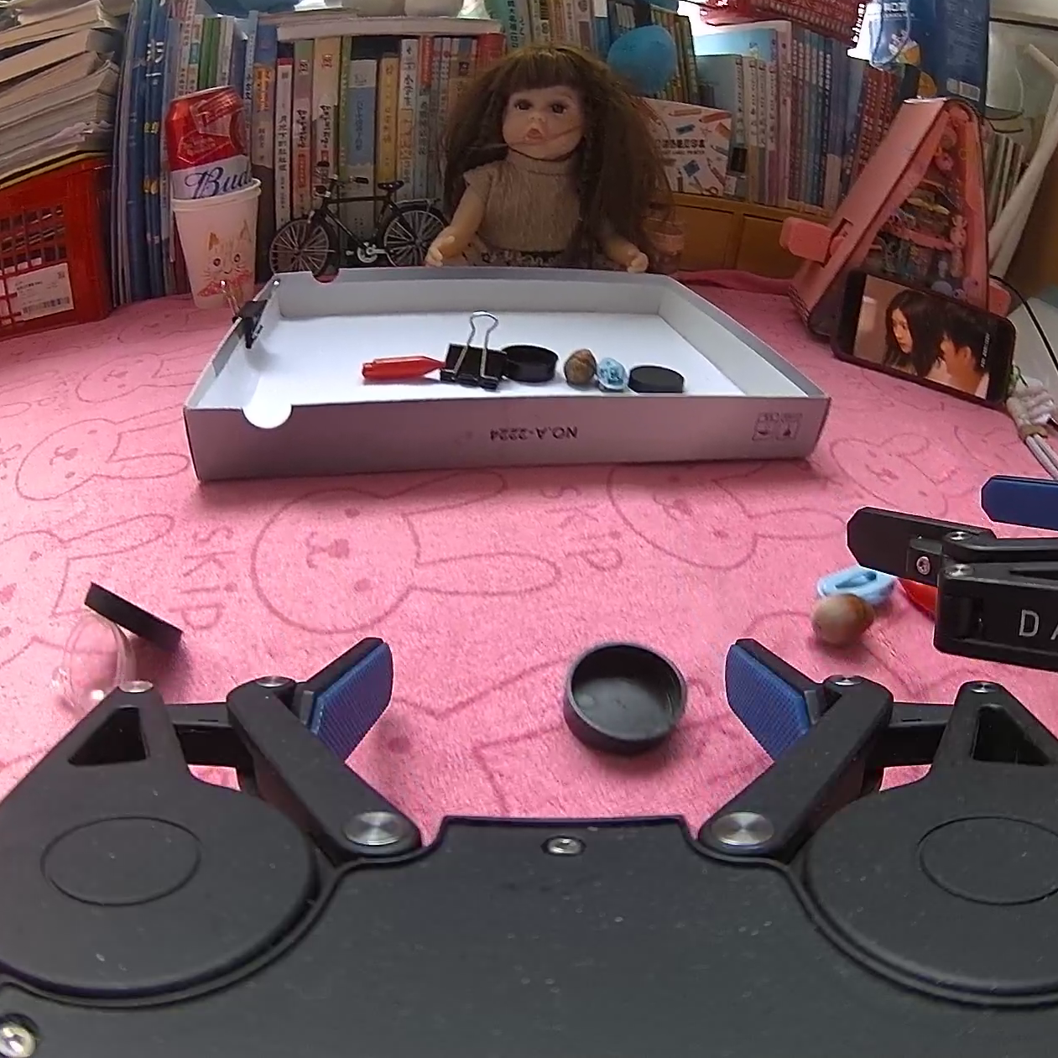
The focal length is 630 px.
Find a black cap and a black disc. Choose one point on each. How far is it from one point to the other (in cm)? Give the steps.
Black cap: pixel (623, 707), depth ≈ 16.5 cm
Black disc: pixel (132, 621), depth ≈ 14.4 cm
Gap in the image plane ≈ 14.0 cm
Depth gap = 16.5 − 14.4 = 2.1 cm
Straight-line distance = √(gap in the image plane² + depth gap²) = √(14.0² + 2.1²) = 14.2 cm
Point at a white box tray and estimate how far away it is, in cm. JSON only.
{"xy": [507, 445], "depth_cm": 26.0}
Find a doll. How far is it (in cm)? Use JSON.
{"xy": [547, 185], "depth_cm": 46.3}
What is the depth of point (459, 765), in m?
0.150
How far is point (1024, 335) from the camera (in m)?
0.499
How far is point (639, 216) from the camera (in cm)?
48.8
